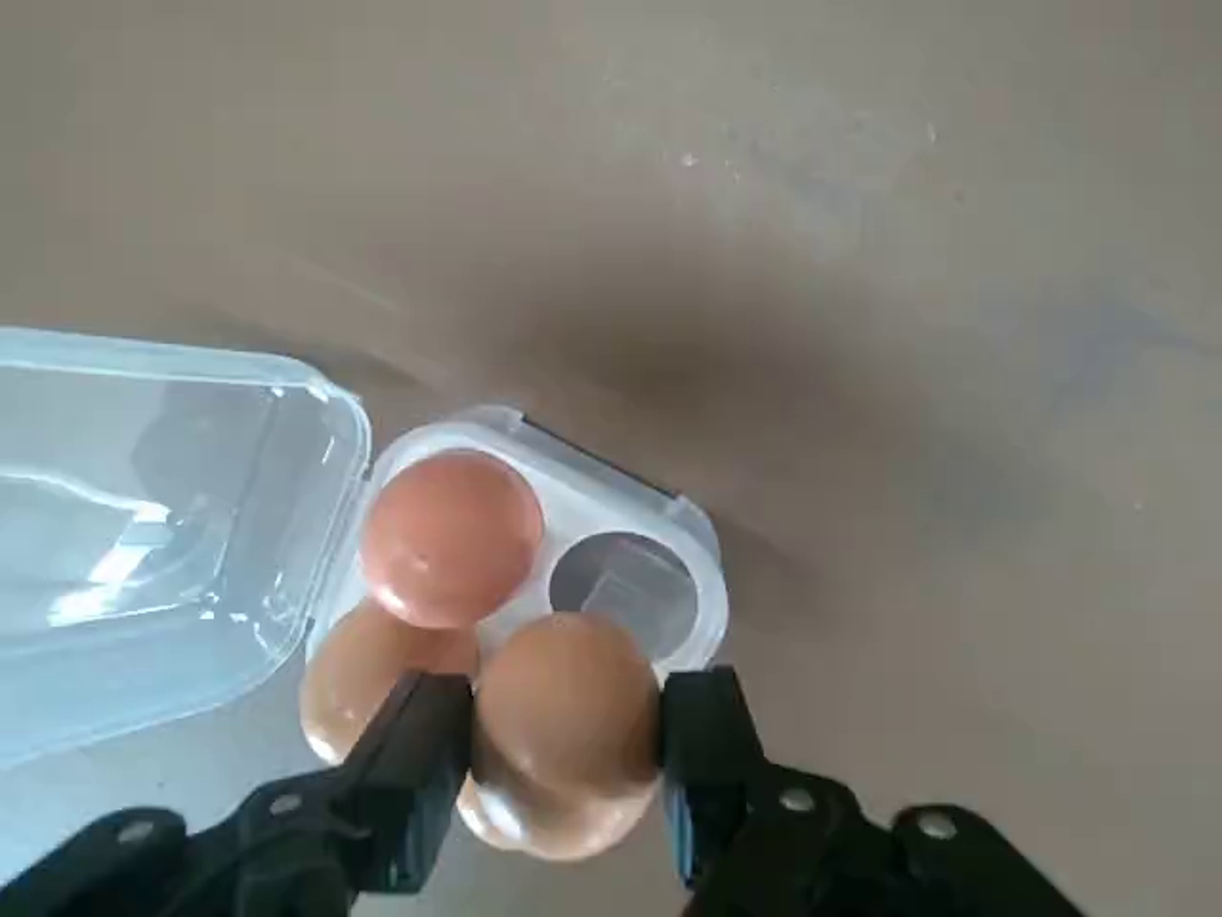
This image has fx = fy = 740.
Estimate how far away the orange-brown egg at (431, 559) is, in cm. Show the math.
Physical size ~ 4.5 cm
Endpoints: (389, 609), (511, 467)
Size in pixels = sqrt((511 - 389)**2 + (609 - 467)**2) = 187 px
Depth = focal length * physical size / size in pixels = 740 * 4.5 / 187 = 17.8 cm
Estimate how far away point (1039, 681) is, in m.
0.23
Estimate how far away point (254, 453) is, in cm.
19.7
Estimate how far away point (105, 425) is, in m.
0.16
